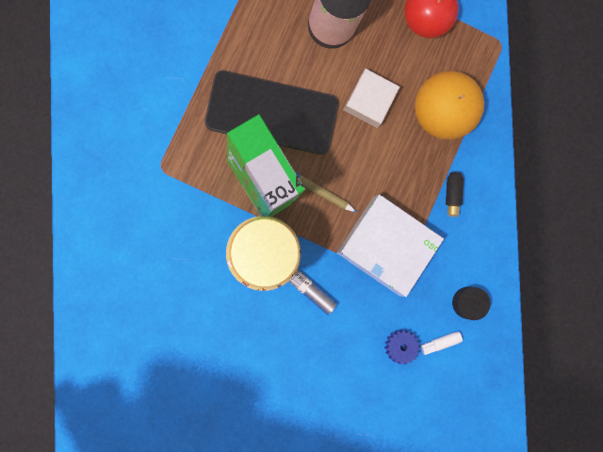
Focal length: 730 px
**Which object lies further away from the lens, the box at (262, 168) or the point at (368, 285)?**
point at (368, 285)

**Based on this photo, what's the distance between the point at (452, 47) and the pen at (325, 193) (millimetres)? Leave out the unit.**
242

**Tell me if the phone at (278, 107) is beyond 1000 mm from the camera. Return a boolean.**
false

